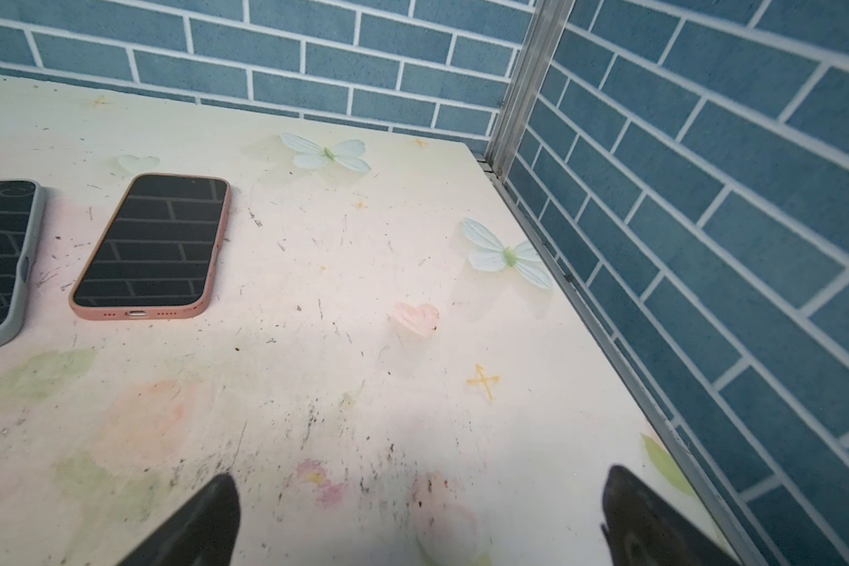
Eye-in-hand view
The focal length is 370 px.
the pink phone case located at 132,310 offset from gripper (L/R): left: 172 millimeters
the pink phone case located at 132,310 z-depth: 230 millimeters
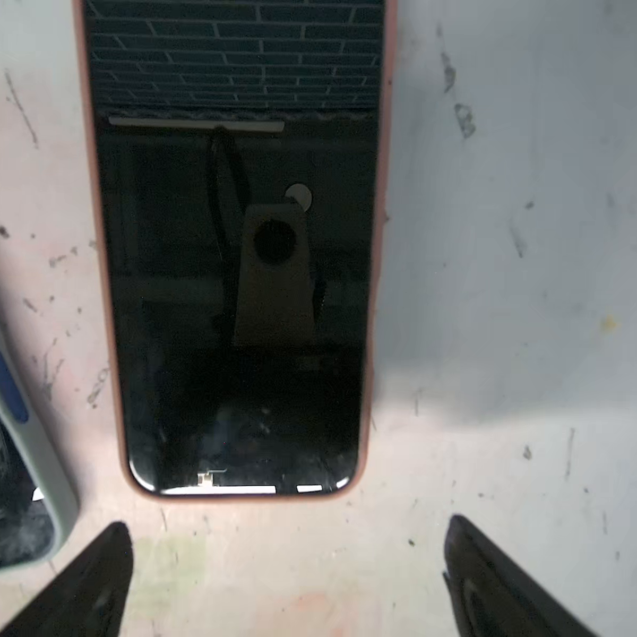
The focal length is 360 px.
the phone located at 239,140 offset from gripper (L/R): left: 9 millimeters
the phone located at 239,140 z-depth: 91 millimeters
